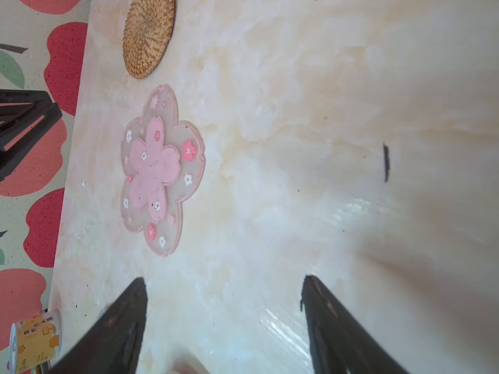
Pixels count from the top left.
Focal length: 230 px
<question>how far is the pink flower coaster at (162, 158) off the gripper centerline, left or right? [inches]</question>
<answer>2.3 in left</answer>
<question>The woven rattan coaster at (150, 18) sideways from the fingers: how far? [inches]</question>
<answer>3.2 in left</answer>
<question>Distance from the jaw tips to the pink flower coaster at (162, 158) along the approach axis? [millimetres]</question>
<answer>138 mm</answer>
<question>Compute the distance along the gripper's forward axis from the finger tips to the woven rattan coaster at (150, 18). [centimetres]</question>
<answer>23.2 cm</answer>
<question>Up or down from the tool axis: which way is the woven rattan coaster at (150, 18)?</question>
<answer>up</answer>
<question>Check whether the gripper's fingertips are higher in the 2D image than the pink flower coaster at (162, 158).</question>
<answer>no</answer>
